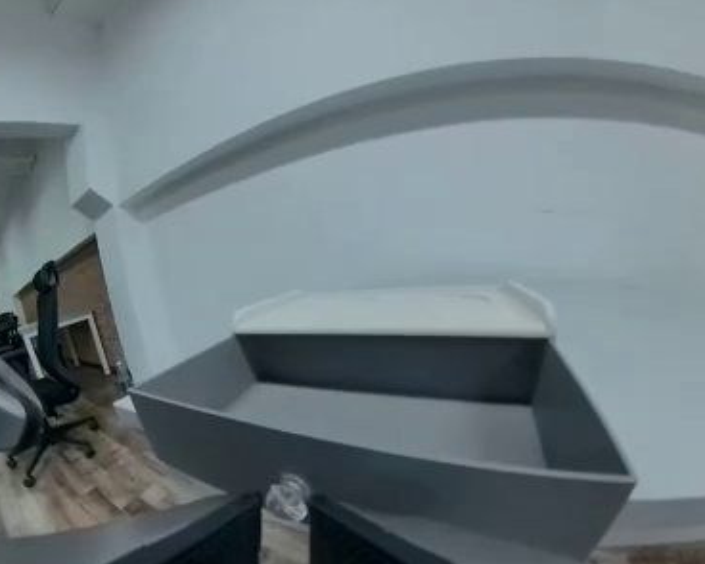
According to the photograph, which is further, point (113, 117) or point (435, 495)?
point (113, 117)

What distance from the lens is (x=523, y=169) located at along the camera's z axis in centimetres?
102.1

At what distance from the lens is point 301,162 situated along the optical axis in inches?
49.98

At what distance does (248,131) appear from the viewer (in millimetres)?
1185

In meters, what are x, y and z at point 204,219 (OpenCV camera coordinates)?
(-0.796, -0.375, 1.480)

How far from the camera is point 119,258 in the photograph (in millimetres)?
1528

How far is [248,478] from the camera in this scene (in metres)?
0.112

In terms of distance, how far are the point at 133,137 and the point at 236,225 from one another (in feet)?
3.046

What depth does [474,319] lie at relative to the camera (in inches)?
7.69

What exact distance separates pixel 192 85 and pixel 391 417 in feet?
5.596

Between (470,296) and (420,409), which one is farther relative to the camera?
(470,296)

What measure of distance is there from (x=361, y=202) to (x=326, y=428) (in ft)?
3.672

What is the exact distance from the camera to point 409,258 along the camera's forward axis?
1185 mm

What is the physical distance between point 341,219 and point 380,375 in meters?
1.098

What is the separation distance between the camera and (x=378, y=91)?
1.053m

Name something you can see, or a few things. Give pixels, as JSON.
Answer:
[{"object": "knob", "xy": [288, 495]}]

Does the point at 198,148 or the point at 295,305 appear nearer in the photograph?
the point at 295,305

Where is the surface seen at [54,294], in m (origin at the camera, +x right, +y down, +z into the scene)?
(-1.559, -0.027, 1.052)
